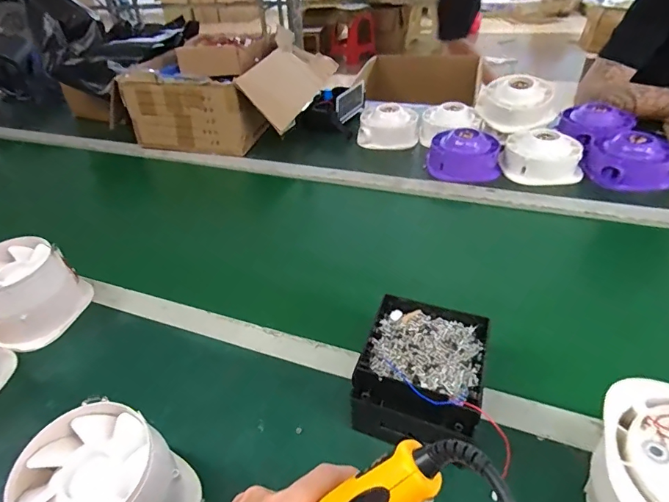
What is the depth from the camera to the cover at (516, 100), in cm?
91.0
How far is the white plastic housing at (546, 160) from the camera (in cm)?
83.9
